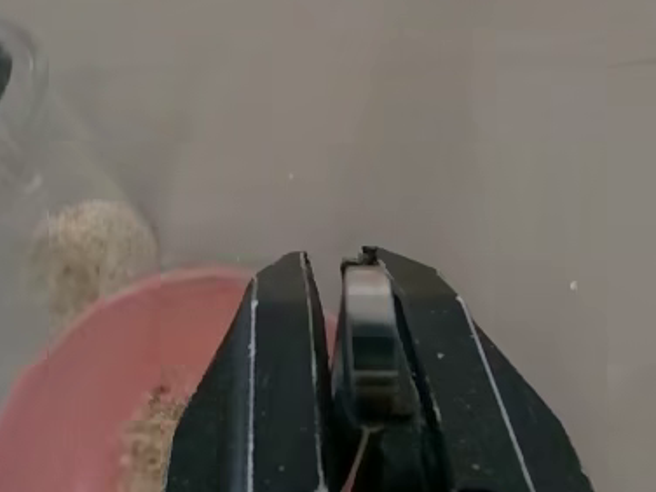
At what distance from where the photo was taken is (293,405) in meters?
0.06

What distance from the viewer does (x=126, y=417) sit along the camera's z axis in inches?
10.02

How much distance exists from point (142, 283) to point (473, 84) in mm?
185

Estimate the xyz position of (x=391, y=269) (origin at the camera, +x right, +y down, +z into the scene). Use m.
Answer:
(0.008, 0.003, 0.085)

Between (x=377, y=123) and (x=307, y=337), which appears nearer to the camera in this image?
(x=307, y=337)

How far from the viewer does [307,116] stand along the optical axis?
0.34 metres

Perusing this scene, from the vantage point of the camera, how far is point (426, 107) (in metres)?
0.33

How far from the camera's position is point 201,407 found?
0.220 ft

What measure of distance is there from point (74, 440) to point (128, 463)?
22 mm

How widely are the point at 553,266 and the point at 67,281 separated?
20.7 centimetres

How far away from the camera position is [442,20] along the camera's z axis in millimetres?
361

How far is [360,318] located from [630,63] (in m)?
0.30

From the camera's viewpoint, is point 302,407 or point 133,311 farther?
point 133,311

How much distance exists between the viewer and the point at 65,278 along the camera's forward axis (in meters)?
0.30

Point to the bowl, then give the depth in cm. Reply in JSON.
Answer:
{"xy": [20, 435], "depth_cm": 22.5}

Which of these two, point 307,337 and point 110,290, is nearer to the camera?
point 307,337

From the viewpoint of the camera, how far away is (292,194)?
1.033ft

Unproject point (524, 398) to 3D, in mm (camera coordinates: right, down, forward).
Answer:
(19, 15, 69)
